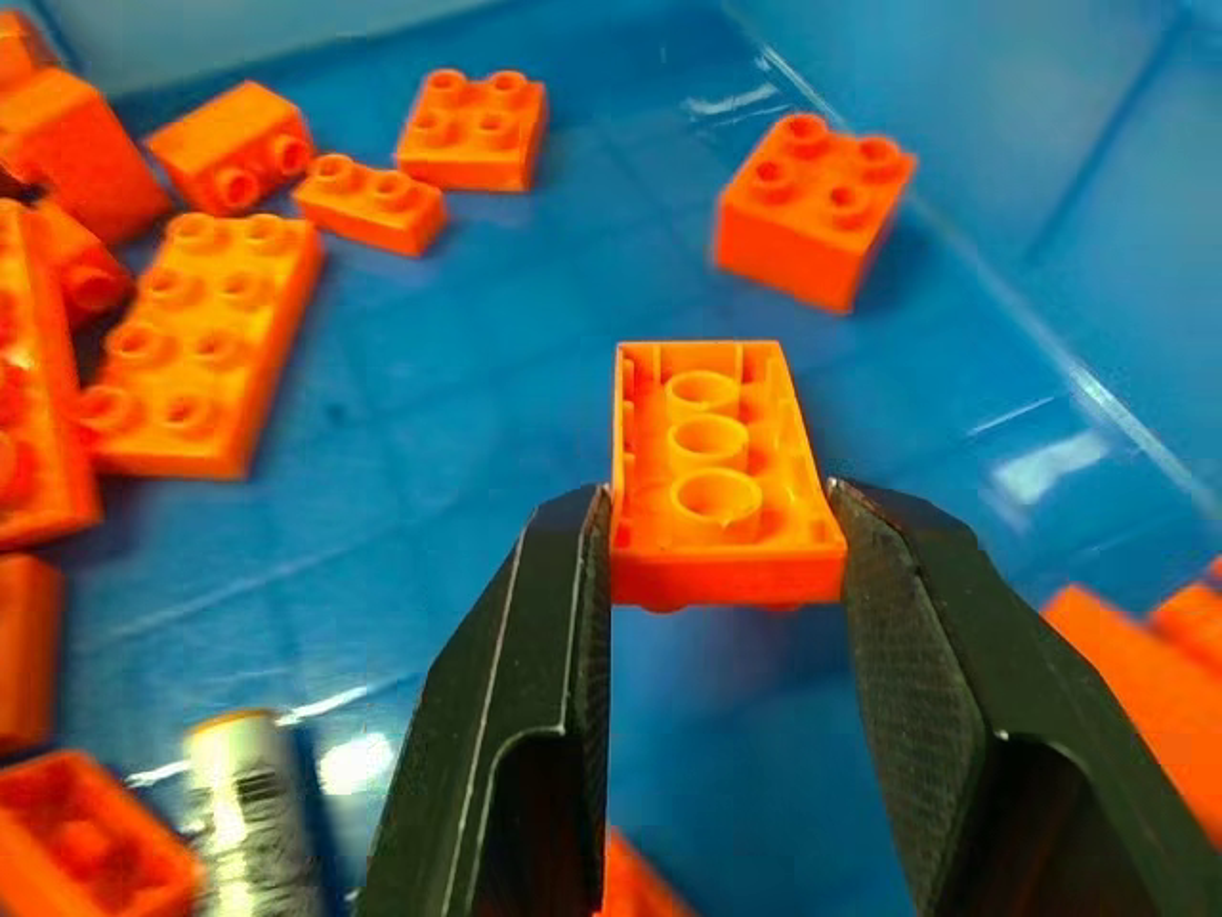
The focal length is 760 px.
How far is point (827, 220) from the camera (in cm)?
15.3
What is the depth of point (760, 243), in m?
0.162
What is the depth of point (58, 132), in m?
0.164
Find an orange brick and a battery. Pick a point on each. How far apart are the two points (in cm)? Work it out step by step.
Orange brick: at (722, 516), depth ≈ 10.3 cm
Battery: at (249, 831), depth ≈ 10.6 cm
Offset in the image plane ≈ 8.1 cm
Depth offset = 10.6 − 10.3 = 0.3 cm
Straight-line distance = √(offset in the image plane² + depth offset²) = √(8.1² + 0.3²) = 8.1 cm
